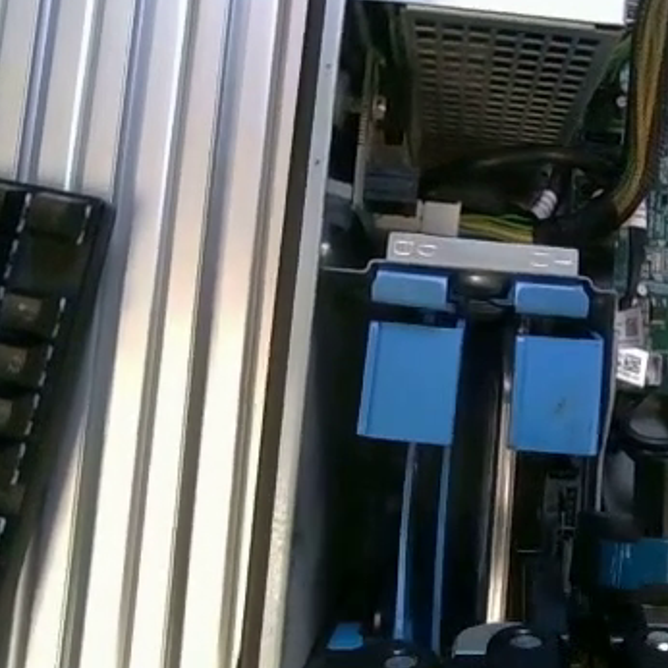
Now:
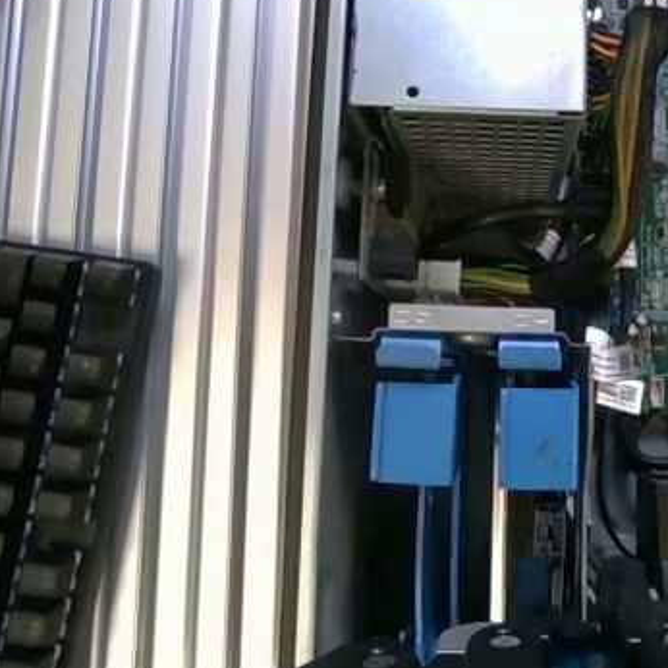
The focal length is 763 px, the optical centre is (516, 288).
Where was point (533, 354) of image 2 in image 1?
[556, 297]
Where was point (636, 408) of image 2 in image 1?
[640, 380]
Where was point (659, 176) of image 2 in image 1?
[666, 139]
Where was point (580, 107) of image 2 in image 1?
[620, 20]
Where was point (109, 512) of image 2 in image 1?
[40, 475]
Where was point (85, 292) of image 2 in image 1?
[26, 227]
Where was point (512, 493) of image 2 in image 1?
[521, 456]
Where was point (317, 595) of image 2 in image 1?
[291, 565]
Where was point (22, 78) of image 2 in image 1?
out of view
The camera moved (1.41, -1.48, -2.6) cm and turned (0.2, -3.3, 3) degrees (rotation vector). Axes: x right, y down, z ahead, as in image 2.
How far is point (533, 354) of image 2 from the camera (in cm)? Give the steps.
Same point in image 1: (556, 297)
Lens distortion: small
Corrected for the turn = (556, 297) rotated by (-0.2, 3.3, -3) degrees = (601, 296)
Shift in x = 601 − 533 = 68 px
Pixels from centre = 601 − 516 = 85 px
Depth = (focal length × move right − pixels from centre × move ahead) ÷ shift = (763 × 1.41 − 85 × (-2.6)) ÷ 68 = (1075.83 − (-221)) ÷ 68 = 1296.83 ÷ 68 = 19.1 cm
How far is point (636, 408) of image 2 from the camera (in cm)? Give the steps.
Same point in image 1: (640, 380)
Lens distortion: small
Corrected for the turn = (640, 380) rotated by (-0.2, 3.3, -3) degrees = (690, 376)
Shift in x = 690 − 636 = 54 px
Pixels from centre = 690 − 516 = 174 px
Depth = (focal length × move right − pixels from centre × move ahead) ÷ shift = (763 × 1.41 − 174 × (-2.6)) ÷ 54 = (1075.83 − (-452.4)) ÷ 54 = 1528.23 ÷ 54 = 28.3 cm
